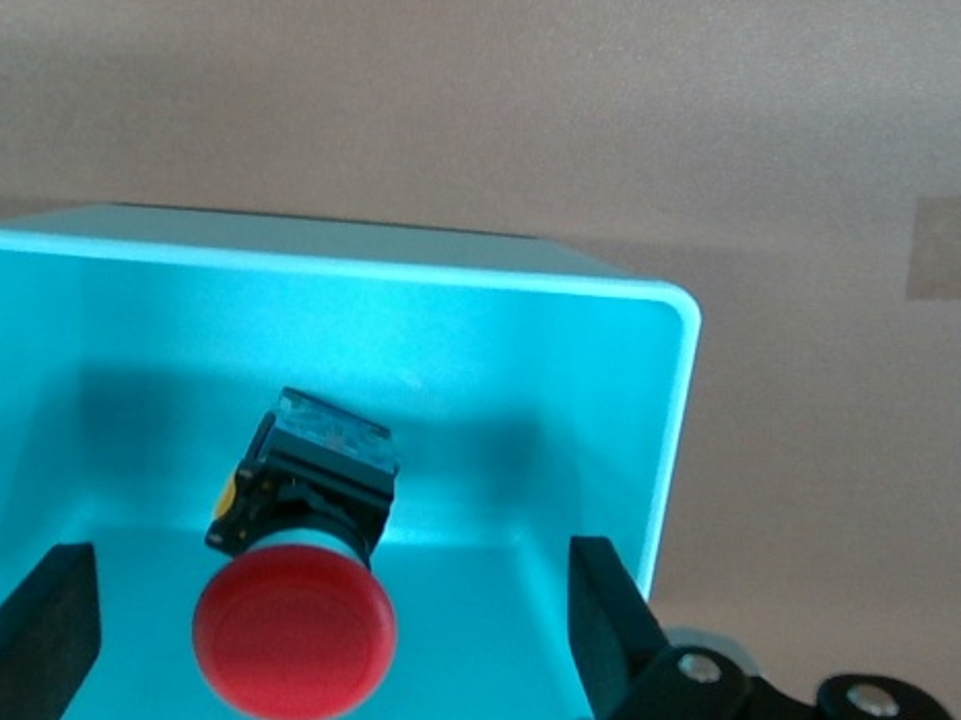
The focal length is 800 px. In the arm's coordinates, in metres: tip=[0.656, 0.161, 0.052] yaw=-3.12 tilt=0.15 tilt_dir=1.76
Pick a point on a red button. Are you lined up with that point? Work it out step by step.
Red button: at (295, 630)
Spot straight below the gripper: (337, 558)
Gap right in the picture: about -0.007 m
Gap up in the picture: about -0.002 m
Picture right, in the arm's axes = (cos(yaw), sin(yaw)) = (cos(-3.12), sin(-3.12)) = (-1.000, -0.022)
Picture up, in the arm's axes = (-sin(yaw), cos(yaw)) = (0.022, -1.000)
Move = gap right * picture right + gap up * picture up = -0.007 * (-1.000, -0.022) + (-0.002) * (0.022, -1.000) = (0.007, 0.002) m
Goal = tip + move = (0.656, 0.161) + (0.007, 0.002) = (0.663, 0.163) m
Length of the move = sqrt(0.007^2 + 0.002^2) = 0.007 m
Lined up (within 0.02 m)? 0.007 < 0.02, so yes
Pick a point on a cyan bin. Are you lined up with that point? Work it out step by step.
Cyan bin: at (279, 248)
Spot straight below the gripper: (337, 558)
Gap right in the picture: about -0.009 m
Gap up in the picture: about 0.065 m
Picture right, in the arm's axes = (cos(yaw), sin(yaw)) = (cos(-3.12), sin(-3.12)) = (-1.000, -0.022)
Picture up, in the arm's axes = (-sin(yaw), cos(yaw)) = (0.022, -1.000)
Move = gap right * picture right + gap up * picture up = -0.009 * (-1.000, -0.022) + 0.065 * (0.022, -1.000) = (0.010, -0.065) m
Goal = tip + move = (0.656, 0.161) + (0.010, -0.065) = (0.666, 0.096) m
Length of the move = sqrt(0.010^2 + (-0.065)^2) = 0.066 m
Lined up (within 0.02 m)? 0.066 >= 0.02, so no
